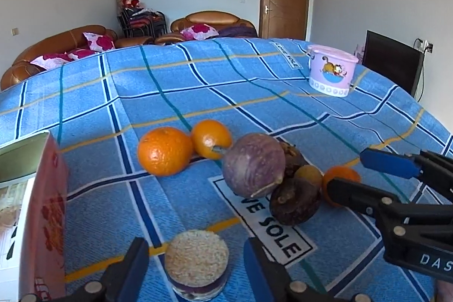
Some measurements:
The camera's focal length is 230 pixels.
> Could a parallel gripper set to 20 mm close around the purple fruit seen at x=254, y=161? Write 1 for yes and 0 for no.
0
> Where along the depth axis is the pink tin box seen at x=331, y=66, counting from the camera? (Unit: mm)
It's about 314 mm away.
